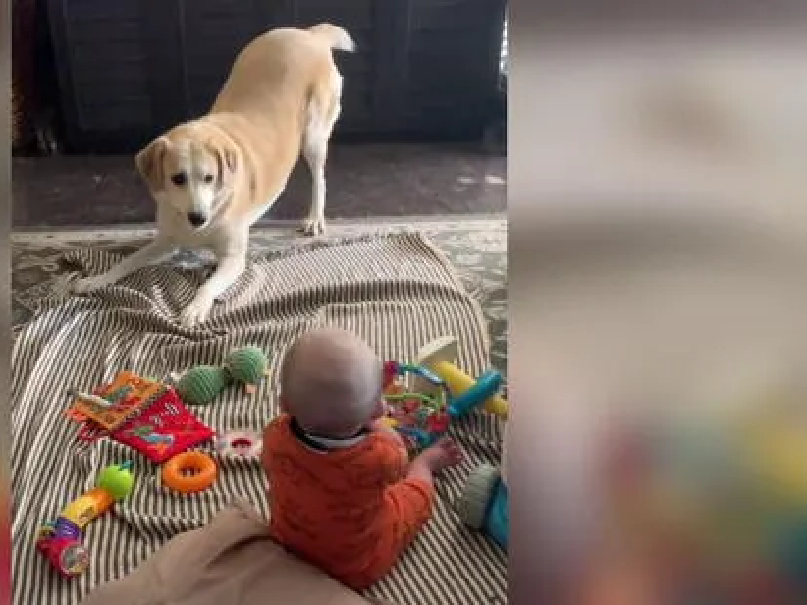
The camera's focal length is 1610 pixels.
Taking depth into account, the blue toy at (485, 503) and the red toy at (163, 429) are 0.5 meters apart.
